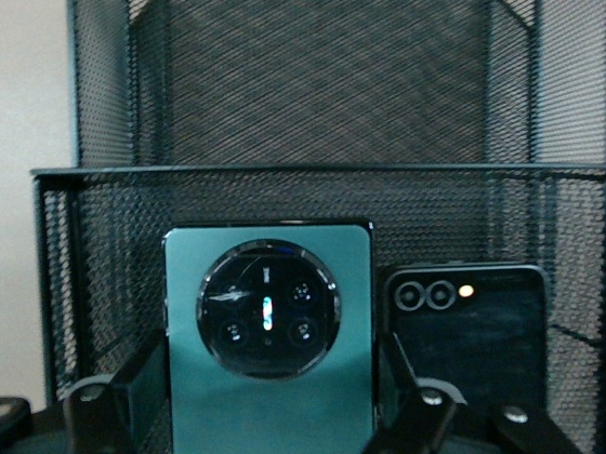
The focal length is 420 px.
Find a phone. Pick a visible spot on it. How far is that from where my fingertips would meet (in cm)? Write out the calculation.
Where the fingertips would meet: pixel (277, 348), depth: about 16.4 cm
Phone: pixel (269, 302), depth: about 13.9 cm
Forward = object depth - fingertip depth = 13.9 - 16.4 = -2.5 cm
Right of the fingertips: about -0.1 cm
Down from the fingertips: about -2.5 cm
Total distance = sqrt(forward^2 + right^2 + down^2) = sqrt((-2.5)^2 + (-0.1)^2 + (-2.5)^2) = 3.5 cm
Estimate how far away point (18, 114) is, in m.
0.297
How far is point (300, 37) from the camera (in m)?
0.302
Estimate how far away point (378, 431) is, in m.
0.091
